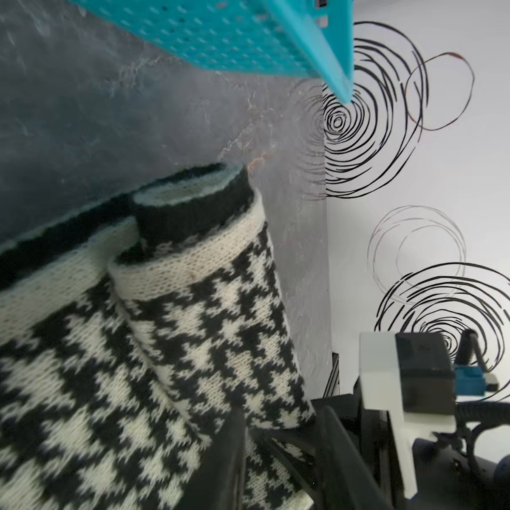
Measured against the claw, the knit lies left.
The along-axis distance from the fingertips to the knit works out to 0.8 inches.
